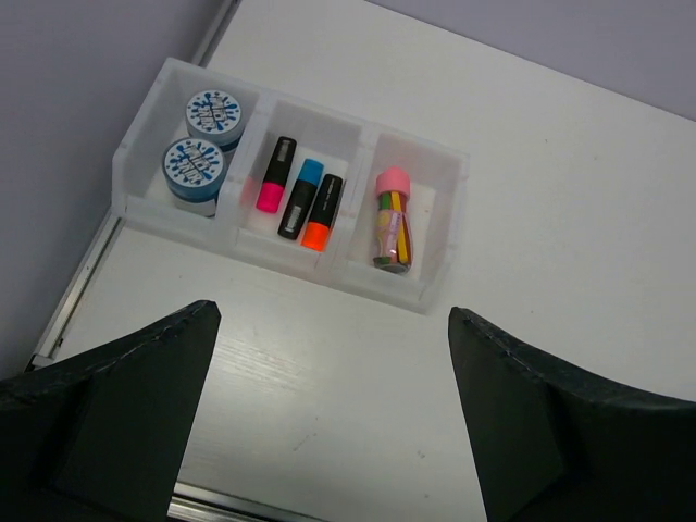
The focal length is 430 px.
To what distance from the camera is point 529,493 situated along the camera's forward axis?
83 millimetres

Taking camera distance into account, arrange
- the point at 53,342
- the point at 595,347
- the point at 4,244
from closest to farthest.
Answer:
the point at 4,244 < the point at 53,342 < the point at 595,347

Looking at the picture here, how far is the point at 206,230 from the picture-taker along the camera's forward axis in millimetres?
453

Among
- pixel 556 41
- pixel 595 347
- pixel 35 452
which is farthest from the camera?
pixel 556 41

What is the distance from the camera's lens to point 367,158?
46.9 cm

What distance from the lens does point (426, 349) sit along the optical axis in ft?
1.613

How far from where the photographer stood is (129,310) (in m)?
0.450

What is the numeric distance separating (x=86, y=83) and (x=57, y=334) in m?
0.258

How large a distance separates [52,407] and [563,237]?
613mm

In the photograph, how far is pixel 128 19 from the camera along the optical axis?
1.491 ft

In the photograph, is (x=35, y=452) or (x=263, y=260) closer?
(x=35, y=452)

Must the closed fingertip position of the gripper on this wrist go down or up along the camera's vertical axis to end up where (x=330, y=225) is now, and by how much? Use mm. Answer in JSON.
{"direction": "up", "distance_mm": 63}

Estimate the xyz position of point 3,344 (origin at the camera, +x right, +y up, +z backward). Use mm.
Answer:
(-334, -77, -410)

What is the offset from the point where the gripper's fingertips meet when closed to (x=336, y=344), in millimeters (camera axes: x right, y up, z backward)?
(-7, -71, -327)

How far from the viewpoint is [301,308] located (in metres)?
0.482

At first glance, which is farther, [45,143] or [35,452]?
[45,143]

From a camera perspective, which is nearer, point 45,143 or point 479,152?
point 45,143

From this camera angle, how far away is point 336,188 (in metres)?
0.519

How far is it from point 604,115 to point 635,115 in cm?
6.0

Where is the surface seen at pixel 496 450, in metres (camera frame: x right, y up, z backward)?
(0.035, -0.044, -0.100)

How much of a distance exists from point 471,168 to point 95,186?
1.545 feet

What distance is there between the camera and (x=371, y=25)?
0.642 meters

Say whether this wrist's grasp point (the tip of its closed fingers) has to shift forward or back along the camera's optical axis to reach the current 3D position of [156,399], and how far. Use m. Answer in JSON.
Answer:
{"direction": "back", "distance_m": 0.044}

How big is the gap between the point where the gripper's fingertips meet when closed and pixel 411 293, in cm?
33.3

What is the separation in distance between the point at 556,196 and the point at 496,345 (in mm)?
568

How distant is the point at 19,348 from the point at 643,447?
21.08 inches

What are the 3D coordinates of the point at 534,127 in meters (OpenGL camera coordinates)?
(0.277, 0.204, -0.631)
